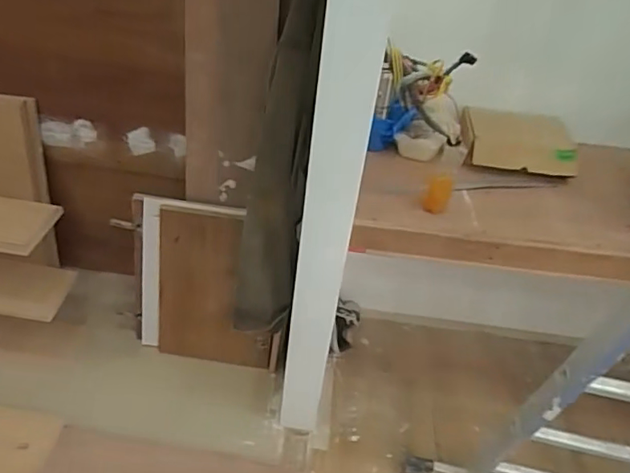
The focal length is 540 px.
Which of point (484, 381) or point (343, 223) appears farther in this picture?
point (484, 381)

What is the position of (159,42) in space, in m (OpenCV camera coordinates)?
(-0.393, -0.488, 1.343)

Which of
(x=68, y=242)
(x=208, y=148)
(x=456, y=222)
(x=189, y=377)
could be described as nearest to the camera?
(x=456, y=222)

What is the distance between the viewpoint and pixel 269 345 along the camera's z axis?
5.512ft

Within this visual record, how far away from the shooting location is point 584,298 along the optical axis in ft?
5.58

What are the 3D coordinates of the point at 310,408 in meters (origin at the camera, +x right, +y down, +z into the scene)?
(-0.012, 0.470, 1.478)

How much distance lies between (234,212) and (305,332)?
0.41m

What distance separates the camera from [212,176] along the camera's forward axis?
1.50 m

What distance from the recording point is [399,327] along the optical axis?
193.2 centimetres

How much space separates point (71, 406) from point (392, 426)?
0.96 m

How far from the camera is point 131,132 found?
156.0cm

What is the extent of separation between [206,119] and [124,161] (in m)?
0.36

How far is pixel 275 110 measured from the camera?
1079 mm

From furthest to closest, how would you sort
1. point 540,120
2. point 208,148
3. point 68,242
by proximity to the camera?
point 68,242 → point 208,148 → point 540,120

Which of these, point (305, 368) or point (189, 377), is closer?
point (305, 368)

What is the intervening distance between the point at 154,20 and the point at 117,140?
0.43 metres

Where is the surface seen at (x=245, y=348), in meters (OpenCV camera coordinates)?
(-0.218, 0.351, 1.690)

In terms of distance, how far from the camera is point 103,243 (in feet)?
6.12

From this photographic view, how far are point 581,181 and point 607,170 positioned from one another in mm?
114

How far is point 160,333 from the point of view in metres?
1.72

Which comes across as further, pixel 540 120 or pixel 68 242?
pixel 68 242

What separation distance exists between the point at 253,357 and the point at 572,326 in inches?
40.87

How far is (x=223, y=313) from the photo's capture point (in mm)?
1622
